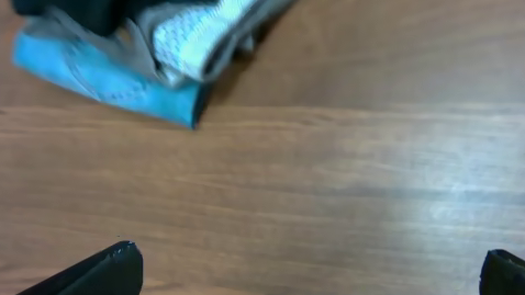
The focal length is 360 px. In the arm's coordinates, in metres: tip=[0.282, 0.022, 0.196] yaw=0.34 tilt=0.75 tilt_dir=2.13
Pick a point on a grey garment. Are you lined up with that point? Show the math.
Grey garment: pixel (237, 4)
Going straight down, the gripper lands at: (362, 246)
Offset right in the image ~ -0.088 m
Offset up in the image ~ 0.184 m
Image right, in the arm's axes = (cos(yaw), sin(yaw)) = (cos(0.34), sin(0.34)) = (0.943, 0.333)
Image up, in the arm's axes = (-sin(yaw), cos(yaw)) = (-0.333, 0.943)
Move = offset right * image right + offset up * image up = -0.088 * (0.943, 0.333) + 0.184 * (-0.333, 0.943) = (-0.144, 0.144) m
Goal = tip + move = (0.282, 0.022) + (-0.144, 0.144) = (0.138, 0.166) m
Distance to move = sqrt((-0.144)**2 + 0.144**2) = 0.204 m
Lined up (within 0.02 m)? 0.204 >= 0.02, so no
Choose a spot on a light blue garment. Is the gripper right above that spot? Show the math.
Light blue garment: pixel (105, 75)
Going straight down, the gripper lands at: (362, 246)
Offset right in the image ~ -0.222 m
Offset up in the image ~ 0.146 m
Image right, in the arm's axes = (cos(yaw), sin(yaw)) = (cos(0.34), sin(0.34)) = (0.943, 0.333)
Image up, in the arm's axes = (-sin(yaw), cos(yaw)) = (-0.333, 0.943)
Move = offset right * image right + offset up * image up = -0.222 * (0.943, 0.333) + 0.146 * (-0.333, 0.943) = (-0.258, 0.064) m
Goal = tip + move = (0.282, 0.022) + (-0.258, 0.064) = (0.024, 0.086) m
Distance to move = sqrt((-0.258)**2 + 0.064**2) = 0.266 m
Lined up (within 0.02 m)? 0.266 >= 0.02, so no
